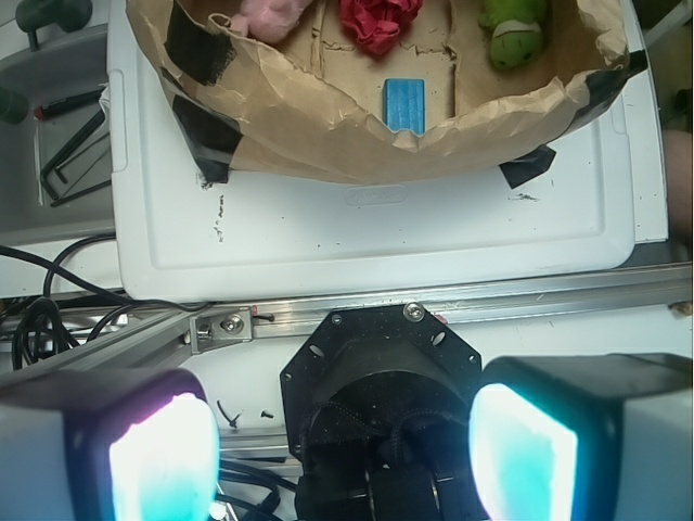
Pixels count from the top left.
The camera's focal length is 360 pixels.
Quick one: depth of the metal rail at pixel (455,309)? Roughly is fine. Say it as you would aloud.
Two hundred eighty-seven millimetres.
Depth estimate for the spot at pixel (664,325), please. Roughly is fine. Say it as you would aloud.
Two hundred ninety-one millimetres.
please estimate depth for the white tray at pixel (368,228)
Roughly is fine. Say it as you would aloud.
Two hundred eighty-five millimetres.
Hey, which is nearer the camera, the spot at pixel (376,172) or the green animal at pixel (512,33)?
The spot at pixel (376,172).
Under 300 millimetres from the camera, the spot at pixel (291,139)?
Yes.
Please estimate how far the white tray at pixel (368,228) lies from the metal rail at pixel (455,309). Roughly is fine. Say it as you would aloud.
Ninety-six millimetres.
